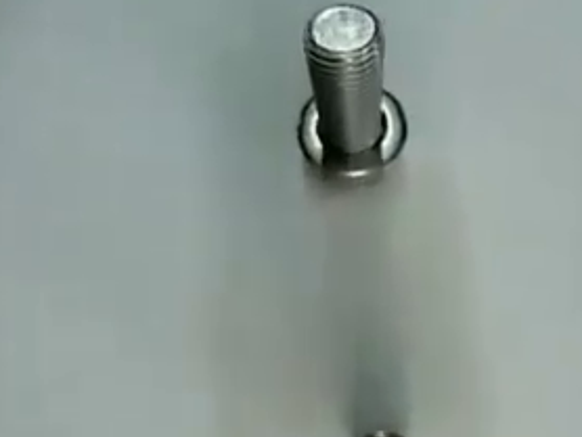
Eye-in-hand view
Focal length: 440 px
Which of these is closer to the viewer: the bolt at (350, 74) or the spot at pixel (185, 109)? Answer: The bolt at (350, 74) is closer.
If you stretched a string from the bolt at (350, 74) straight to the spot at pixel (342, 174), how long would it be, in centimeters? Answer: About 5.0 cm apart.
Give the depth of the spot at pixel (495, 304) relative to the camera. (in centimeters) Answer: 13.9 cm or so.
Which object, the spot at pixel (235, 346) or the spot at pixel (298, 76), has more distance to the camera? Answer: the spot at pixel (298, 76)
Pick the nearer of the spot at pixel (275, 28) and the spot at pixel (342, 174). Answer: The spot at pixel (342, 174) is in front.
